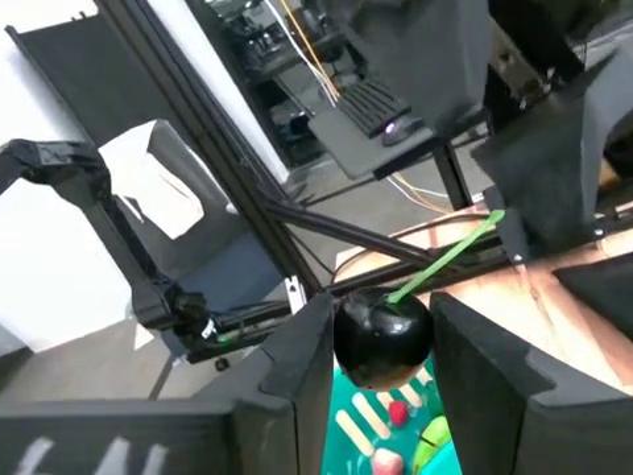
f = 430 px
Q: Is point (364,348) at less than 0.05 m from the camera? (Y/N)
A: N
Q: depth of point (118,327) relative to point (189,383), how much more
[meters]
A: 0.99 m
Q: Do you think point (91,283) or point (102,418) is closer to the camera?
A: point (102,418)
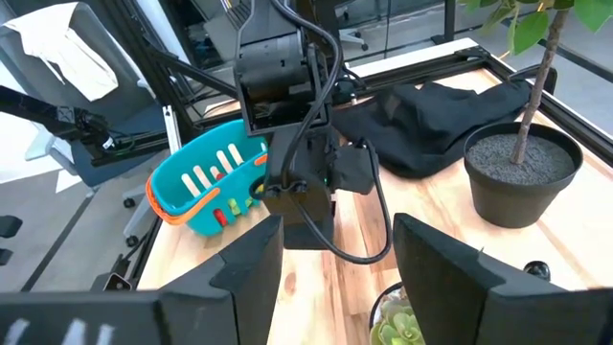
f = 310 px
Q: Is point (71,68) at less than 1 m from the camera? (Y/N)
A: N
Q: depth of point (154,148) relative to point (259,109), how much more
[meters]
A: 0.53 m
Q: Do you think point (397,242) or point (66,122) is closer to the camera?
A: point (397,242)
